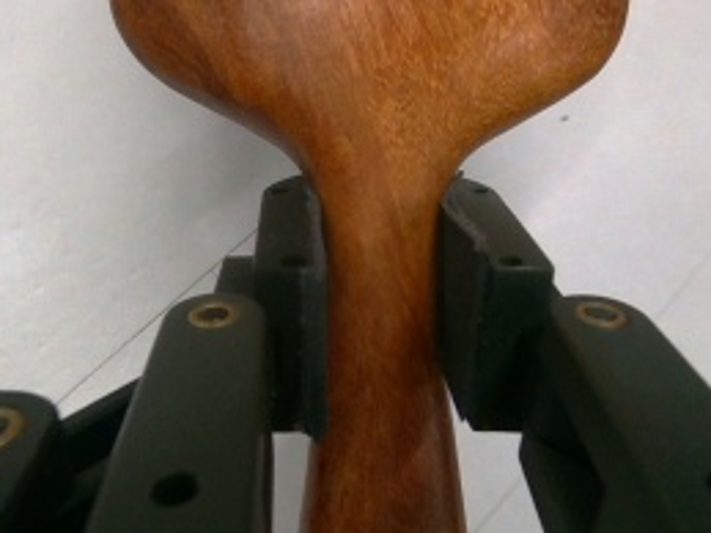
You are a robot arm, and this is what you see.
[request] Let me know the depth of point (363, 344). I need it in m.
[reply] 0.095 meters.
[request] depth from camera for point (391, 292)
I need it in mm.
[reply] 96 millimeters.
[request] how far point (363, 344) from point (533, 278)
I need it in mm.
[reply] 28 millimeters.
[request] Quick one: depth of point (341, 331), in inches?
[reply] 3.8 inches.
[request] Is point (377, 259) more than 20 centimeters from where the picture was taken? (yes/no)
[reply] No.
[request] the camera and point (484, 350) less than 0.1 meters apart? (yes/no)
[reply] Yes.
